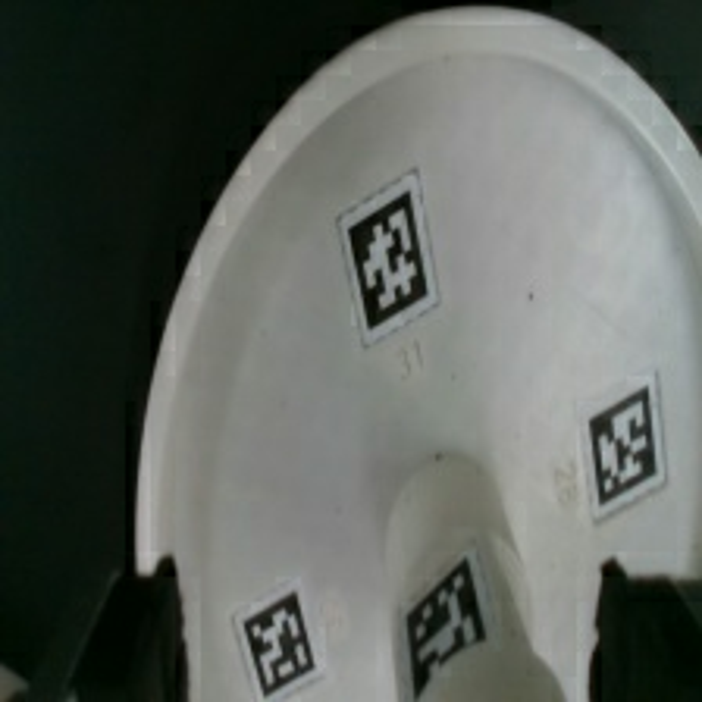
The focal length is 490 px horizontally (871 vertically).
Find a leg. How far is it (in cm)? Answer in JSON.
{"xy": [471, 581], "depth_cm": 13.5}
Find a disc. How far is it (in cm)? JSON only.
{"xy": [346, 377], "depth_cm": 16.3}
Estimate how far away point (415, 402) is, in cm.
16.5
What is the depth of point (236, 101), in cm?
14.7
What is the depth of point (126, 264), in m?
0.15
